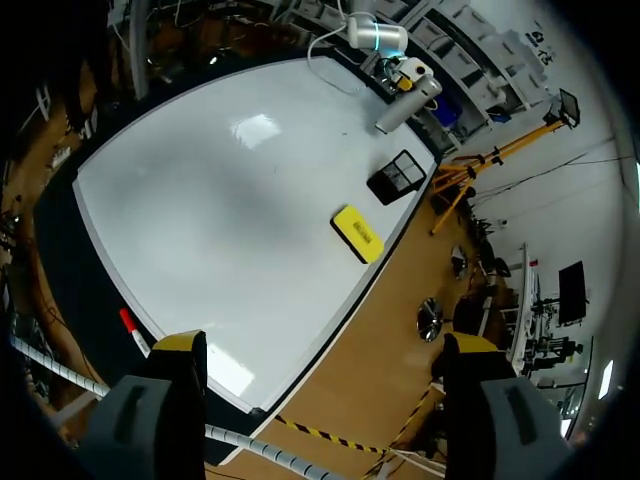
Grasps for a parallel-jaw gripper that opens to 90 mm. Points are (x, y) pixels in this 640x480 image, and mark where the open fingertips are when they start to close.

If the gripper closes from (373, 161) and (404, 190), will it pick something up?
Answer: No

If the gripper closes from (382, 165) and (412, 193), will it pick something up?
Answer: Yes

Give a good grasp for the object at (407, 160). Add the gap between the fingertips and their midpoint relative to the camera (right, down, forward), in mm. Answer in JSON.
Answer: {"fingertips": [[386, 160], [410, 196]], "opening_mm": 90, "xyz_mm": [154, -139, 407]}

